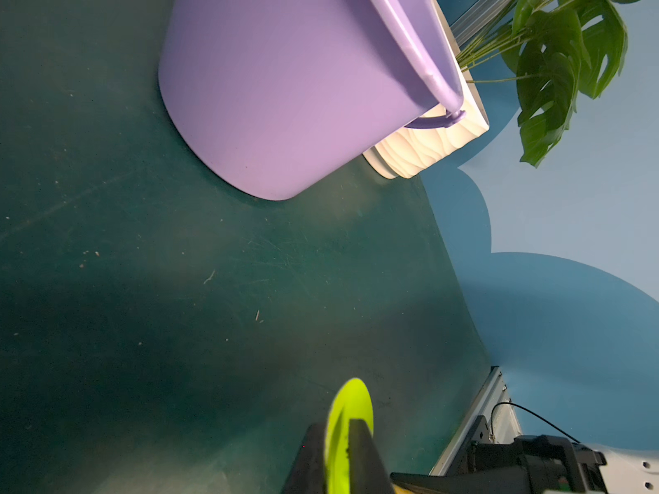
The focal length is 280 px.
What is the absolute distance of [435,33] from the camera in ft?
0.793

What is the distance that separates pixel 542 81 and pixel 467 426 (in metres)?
0.487

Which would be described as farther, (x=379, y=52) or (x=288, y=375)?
(x=288, y=375)

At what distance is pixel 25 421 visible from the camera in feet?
0.405

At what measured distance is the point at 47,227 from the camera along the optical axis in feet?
0.502

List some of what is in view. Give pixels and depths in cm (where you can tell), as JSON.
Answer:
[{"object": "green blade", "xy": [347, 418]}, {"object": "plant pot", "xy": [427, 145], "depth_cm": 43.3}]

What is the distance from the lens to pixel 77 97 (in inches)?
7.36

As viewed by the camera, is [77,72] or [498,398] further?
[498,398]

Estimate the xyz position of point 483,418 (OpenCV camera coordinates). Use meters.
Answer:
(0.254, 0.263, 0.430)

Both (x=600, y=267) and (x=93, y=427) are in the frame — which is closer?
(x=93, y=427)

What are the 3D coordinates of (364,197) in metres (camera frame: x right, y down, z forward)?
(0.052, -0.066, 0.409)

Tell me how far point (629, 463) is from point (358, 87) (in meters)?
0.436

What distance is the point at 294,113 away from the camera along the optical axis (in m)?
0.179

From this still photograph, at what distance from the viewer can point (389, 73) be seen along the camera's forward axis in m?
0.153

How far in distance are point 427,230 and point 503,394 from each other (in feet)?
1.192

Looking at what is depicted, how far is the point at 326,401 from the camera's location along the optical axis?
9.42 inches

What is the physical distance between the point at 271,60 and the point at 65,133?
5.15 inches

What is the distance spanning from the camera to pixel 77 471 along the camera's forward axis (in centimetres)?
12.8
